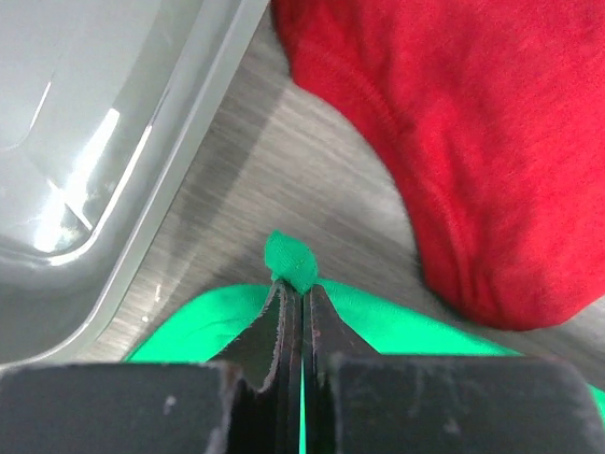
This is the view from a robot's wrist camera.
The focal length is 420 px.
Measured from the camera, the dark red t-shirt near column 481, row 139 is 18 centimeters away.
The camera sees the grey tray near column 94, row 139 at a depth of 21 centimeters.
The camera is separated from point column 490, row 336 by 26 centimeters.
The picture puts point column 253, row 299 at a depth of 22 centimeters.
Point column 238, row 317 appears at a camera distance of 21 centimeters.
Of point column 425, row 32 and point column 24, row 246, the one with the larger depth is point column 24, row 246.
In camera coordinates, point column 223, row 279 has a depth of 24 centimeters.
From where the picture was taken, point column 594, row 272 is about 21 centimeters away.
